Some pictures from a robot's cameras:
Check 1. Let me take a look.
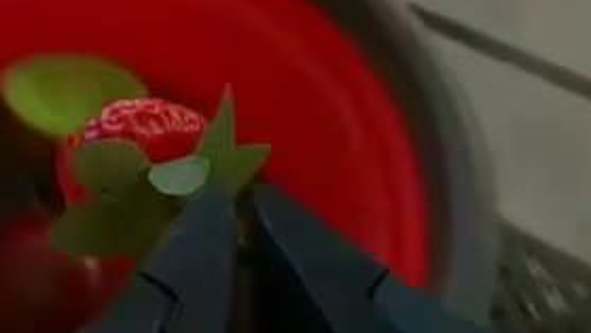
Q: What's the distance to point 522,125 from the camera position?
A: 164.4 cm
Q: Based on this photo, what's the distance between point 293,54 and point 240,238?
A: 12.7 cm
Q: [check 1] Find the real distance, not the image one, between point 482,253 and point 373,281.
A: 7.4 cm
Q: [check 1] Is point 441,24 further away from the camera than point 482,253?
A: yes
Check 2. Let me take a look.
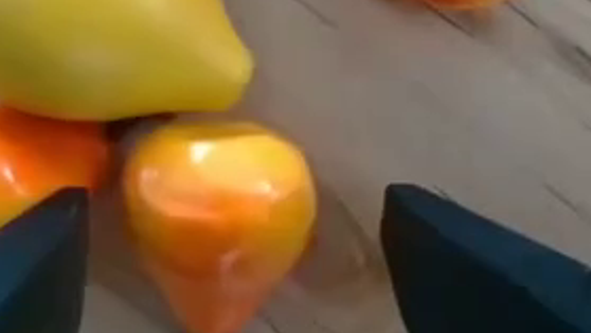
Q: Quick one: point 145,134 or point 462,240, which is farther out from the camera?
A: point 145,134
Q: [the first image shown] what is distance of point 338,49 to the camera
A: 19.8 cm
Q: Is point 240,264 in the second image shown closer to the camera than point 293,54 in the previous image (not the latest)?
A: yes
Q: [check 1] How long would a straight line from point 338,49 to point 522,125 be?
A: 152.8 cm
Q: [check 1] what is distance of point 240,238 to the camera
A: 8.8 cm
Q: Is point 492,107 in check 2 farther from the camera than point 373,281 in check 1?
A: yes
